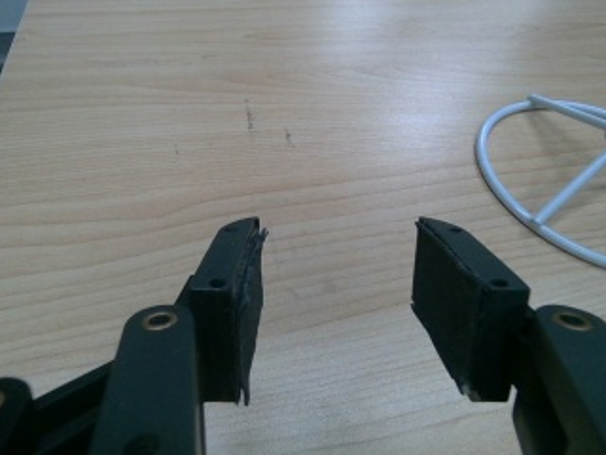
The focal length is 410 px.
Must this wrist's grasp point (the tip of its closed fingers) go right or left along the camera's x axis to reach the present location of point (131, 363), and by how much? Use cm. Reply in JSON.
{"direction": "left", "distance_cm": 3.2}

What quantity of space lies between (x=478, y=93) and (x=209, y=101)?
0.183 m

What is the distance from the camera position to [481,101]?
11.08 inches

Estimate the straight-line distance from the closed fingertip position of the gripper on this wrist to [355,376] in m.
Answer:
0.073

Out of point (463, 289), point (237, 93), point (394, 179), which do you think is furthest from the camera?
point (237, 93)

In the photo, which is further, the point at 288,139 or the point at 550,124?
the point at 550,124

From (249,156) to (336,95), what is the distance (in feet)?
0.268

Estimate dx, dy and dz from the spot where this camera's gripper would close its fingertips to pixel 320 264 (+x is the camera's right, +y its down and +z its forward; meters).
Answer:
(0.000, 0.015, 0.077)

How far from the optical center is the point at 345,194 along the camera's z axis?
217 mm

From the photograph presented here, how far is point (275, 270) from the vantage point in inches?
7.29

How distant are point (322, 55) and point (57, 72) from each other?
18.1cm

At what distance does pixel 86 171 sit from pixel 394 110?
7.36 inches

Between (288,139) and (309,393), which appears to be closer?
(309,393)

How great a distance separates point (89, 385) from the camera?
6.4 centimetres

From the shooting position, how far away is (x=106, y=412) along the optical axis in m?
0.049

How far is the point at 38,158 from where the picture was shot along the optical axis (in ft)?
0.712

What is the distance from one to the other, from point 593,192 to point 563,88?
109 millimetres

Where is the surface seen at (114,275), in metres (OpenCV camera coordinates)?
(-0.082, 0.021, 0.177)

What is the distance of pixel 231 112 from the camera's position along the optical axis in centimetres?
25.2

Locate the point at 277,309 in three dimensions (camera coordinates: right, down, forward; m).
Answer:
(-0.011, 0.035, 0.173)

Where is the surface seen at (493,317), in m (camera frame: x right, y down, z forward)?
(0.034, 0.016, 0.074)

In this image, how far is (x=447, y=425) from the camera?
15.0 cm

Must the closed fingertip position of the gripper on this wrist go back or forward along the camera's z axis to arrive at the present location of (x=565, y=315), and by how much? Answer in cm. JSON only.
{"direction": "back", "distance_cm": 4.2}

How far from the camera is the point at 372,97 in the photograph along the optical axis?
274 mm

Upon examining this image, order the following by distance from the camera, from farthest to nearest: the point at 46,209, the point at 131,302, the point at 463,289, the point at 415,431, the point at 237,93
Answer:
1. the point at 237,93
2. the point at 46,209
3. the point at 131,302
4. the point at 415,431
5. the point at 463,289

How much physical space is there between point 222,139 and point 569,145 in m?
0.214

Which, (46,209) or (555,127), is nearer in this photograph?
(46,209)
